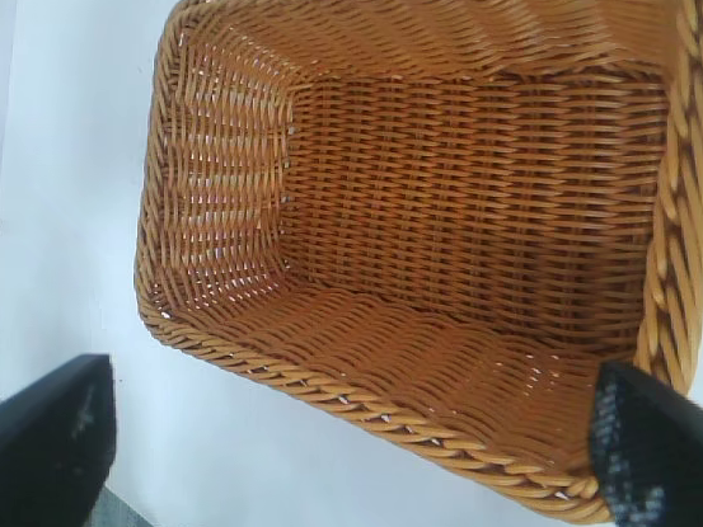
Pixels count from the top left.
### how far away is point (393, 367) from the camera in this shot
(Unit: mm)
About 285 millimeters.

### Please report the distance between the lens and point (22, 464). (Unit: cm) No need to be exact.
About 9 centimeters.

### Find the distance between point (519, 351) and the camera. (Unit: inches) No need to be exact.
About 12 inches.

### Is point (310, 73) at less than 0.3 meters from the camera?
No.

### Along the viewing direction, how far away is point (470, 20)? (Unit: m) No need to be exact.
About 0.27 meters.

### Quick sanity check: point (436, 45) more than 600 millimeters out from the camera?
No.

